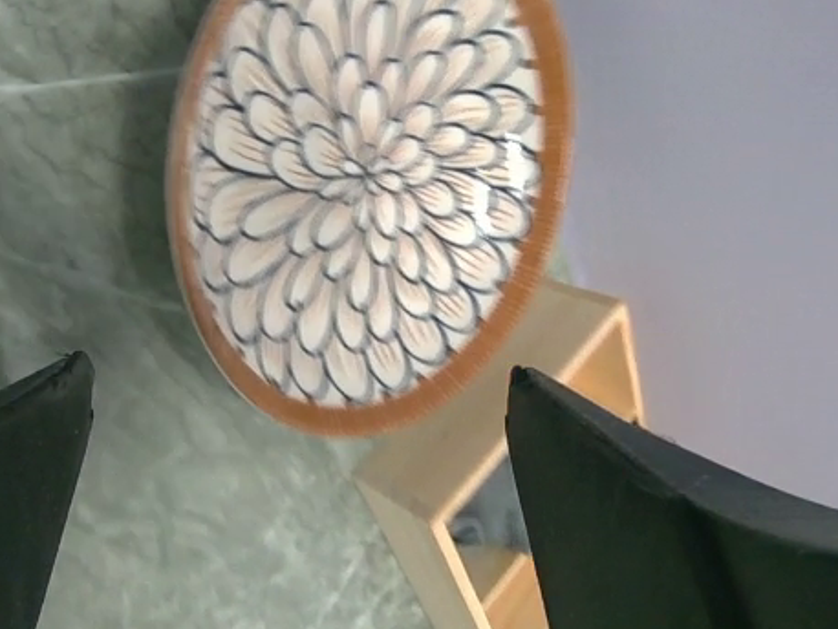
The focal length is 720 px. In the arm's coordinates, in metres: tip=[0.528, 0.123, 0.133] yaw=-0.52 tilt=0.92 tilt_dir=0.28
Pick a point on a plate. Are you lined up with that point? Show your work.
Plate: at (370, 176)
Where the gripper would land if it went straight down: (71, 275)
Error right in the image ≈ 0.128 m
Error up in the image ≈ 0.025 m
Image right, in the arm's axes = (cos(yaw), sin(yaw)) = (cos(-0.52), sin(-0.52)) = (0.868, -0.497)
Image up, in the arm's axes = (-sin(yaw), cos(yaw)) = (0.497, 0.868)
Move = error right × image right + error up × image up = 0.128 × (0.868, -0.497) + 0.025 × (0.497, 0.868) = (0.124, -0.042) m
Target = tip + move = (0.528, 0.123) + (0.124, -0.042) = (0.652, 0.081) m
Length of the move = √(0.124² + (-0.042)²) = 0.131 m
Lined up (within 0.02 m)? 0.131 ≥ 0.02, so no
